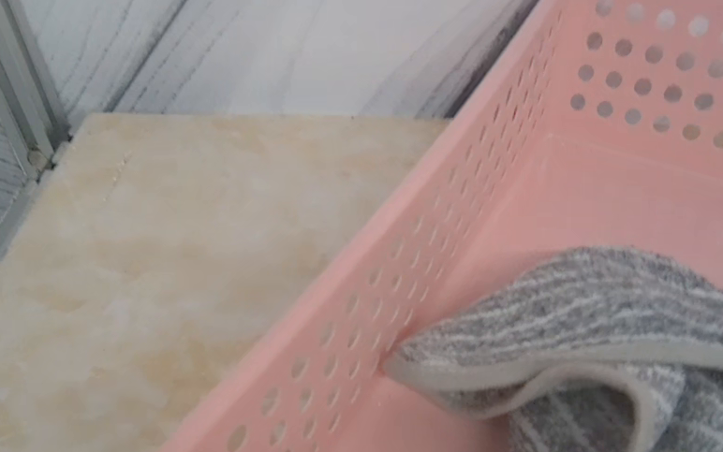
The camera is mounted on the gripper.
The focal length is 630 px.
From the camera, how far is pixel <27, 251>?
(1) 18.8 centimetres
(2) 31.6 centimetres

2

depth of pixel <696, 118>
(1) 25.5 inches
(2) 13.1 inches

2

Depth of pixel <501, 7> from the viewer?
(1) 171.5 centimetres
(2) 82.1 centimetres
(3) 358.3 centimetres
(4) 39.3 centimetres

4

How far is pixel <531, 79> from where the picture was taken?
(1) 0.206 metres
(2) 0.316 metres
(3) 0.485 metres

2

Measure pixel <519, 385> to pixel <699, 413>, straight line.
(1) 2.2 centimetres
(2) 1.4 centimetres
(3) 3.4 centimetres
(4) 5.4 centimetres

4

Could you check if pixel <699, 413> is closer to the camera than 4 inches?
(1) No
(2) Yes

1

